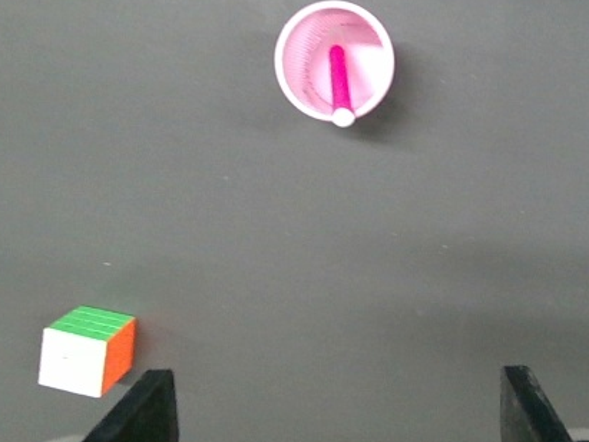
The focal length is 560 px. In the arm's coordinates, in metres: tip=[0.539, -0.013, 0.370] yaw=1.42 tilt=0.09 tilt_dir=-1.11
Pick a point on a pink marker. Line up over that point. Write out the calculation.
Pink marker: at (344, 116)
Going straight down, the gripper lands at: (395, 203)
Error right in the picture ~ -0.032 m
Error up in the picture ~ 0.083 m
Picture right, in the arm's axes = (cos(yaw), sin(yaw)) = (cos(1.42), sin(1.42)) = (0.150, 0.989)
Picture up, in the arm's axes = (-sin(yaw), cos(yaw)) = (-0.989, 0.150)
Move = error right * picture right + error up * picture up = -0.032 * (0.150, 0.989) + 0.083 * (-0.989, 0.150) = (-0.087, -0.019) m
Goal = tip + move = (0.539, -0.013) + (-0.087, -0.019) = (0.452, -0.032) m
Distance to move = sqrt((-0.087)**2 + (-0.019)**2) = 0.089 m
Lined up before the move (within 0.02 m)? 0.089 >= 0.02, so no
